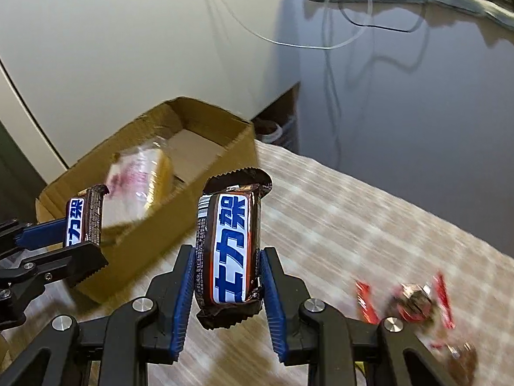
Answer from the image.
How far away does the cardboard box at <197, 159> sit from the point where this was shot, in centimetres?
About 36.0cm.

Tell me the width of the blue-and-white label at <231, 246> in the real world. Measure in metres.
Close to 0.015m.

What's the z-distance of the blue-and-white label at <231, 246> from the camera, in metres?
Somewhere near 0.111m.

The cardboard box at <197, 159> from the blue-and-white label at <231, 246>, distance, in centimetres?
Estimated: 26.0cm.

